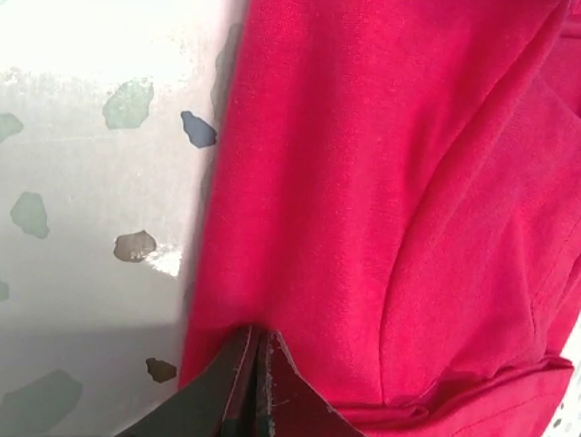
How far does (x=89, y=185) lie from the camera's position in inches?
4.49

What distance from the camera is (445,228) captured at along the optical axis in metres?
0.180

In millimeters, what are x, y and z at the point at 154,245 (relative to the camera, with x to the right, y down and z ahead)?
(-33, 7, 127)

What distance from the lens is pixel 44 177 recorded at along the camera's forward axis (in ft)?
0.354

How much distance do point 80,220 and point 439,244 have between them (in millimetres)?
119

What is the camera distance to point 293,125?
13.8 centimetres

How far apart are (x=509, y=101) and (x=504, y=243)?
0.190ft

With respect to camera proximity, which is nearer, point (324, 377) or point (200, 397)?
point (200, 397)

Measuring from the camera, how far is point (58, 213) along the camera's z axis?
0.111m

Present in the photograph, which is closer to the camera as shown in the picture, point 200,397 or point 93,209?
point 200,397

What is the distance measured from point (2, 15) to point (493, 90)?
14.2 centimetres

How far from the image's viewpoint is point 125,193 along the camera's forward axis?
119mm

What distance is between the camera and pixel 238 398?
0.300 feet

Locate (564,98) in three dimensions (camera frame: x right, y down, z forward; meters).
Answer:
(0.110, -0.048, 0.212)

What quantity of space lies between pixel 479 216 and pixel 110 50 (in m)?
0.138

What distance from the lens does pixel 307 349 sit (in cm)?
15.3

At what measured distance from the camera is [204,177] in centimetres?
13.1

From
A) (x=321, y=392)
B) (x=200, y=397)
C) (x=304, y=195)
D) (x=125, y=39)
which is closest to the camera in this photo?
(x=200, y=397)

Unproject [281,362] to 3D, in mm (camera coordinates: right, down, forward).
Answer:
(-2, 31, 111)

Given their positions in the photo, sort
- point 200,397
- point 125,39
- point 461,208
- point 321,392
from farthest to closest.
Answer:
point 461,208 → point 321,392 → point 125,39 → point 200,397

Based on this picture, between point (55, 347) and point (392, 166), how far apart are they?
0.341 ft

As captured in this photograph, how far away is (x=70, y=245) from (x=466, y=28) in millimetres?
132
